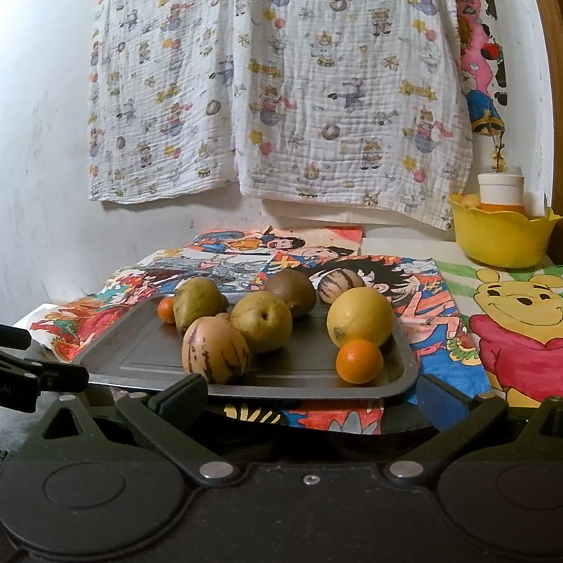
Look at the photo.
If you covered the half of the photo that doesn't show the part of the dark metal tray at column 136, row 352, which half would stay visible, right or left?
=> left
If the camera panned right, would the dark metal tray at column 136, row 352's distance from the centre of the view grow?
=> yes
